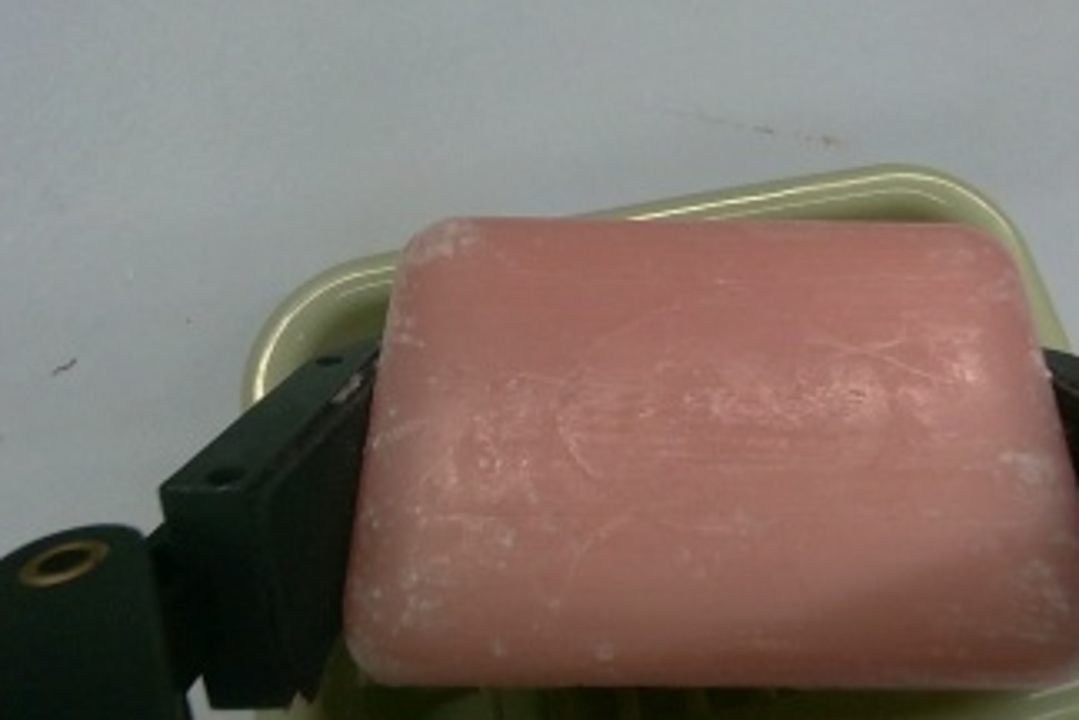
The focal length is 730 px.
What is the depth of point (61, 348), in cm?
13.9
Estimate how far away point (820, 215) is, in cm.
11.8
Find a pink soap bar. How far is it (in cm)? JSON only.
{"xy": [717, 478], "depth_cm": 7.0}
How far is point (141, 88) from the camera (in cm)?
15.8
